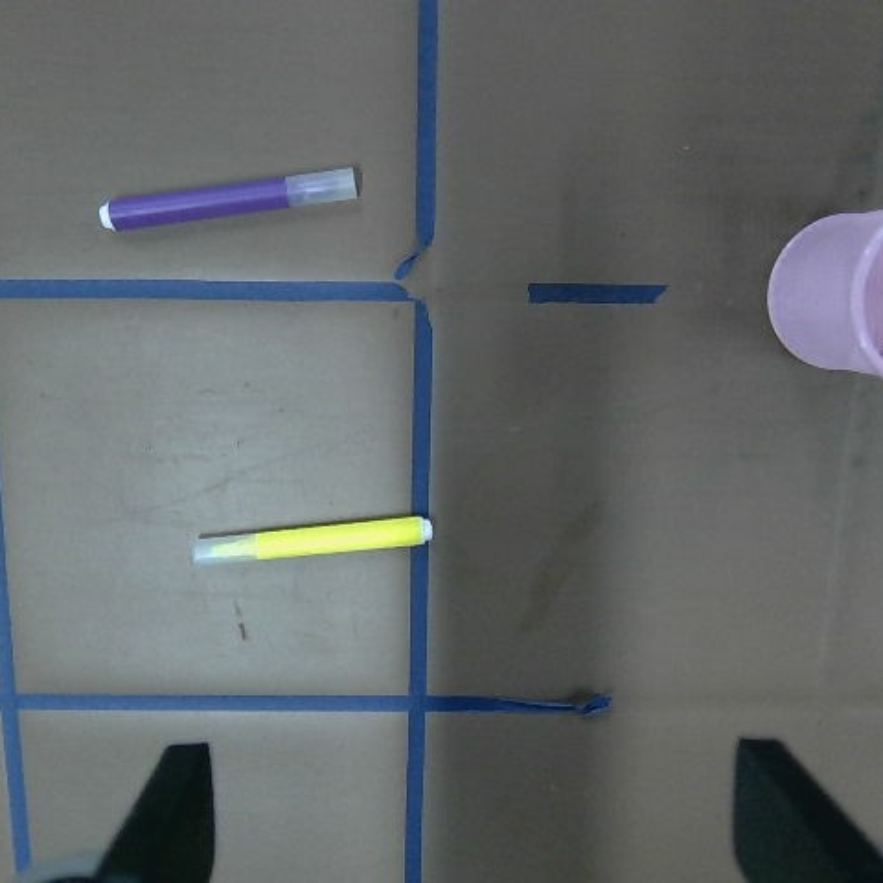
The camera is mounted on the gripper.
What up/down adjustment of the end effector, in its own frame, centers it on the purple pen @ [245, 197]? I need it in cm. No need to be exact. 16 up
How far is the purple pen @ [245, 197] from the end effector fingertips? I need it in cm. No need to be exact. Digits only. 35
